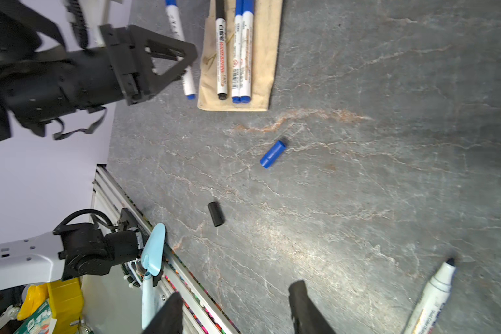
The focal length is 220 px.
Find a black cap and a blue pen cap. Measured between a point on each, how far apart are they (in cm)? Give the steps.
Black cap: pixel (218, 10), depth ≈ 30.8 cm
Blue pen cap: pixel (274, 152), depth ≈ 26.0 cm
Offset across the image ≈ 20.6 cm
Depth offset = 30.8 − 26.0 = 4.8 cm
Total distance = √(offset across the image² + depth offset²) = √(20.6² + 4.8²) = 21.2 cm
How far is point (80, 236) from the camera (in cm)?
39.1
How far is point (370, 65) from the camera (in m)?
0.206
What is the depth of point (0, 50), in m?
0.187
